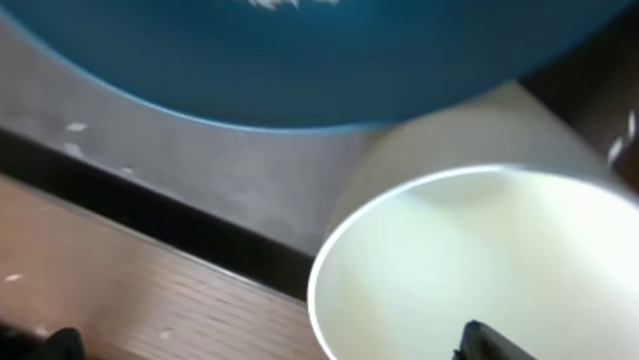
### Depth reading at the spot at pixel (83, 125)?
~212 mm

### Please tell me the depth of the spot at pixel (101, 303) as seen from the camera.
~266 mm

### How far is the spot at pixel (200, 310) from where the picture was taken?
~260 mm

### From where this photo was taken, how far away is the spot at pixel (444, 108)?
~138 mm

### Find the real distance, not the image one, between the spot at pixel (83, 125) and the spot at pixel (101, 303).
~99 mm

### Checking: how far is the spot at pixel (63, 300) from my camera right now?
~267 mm

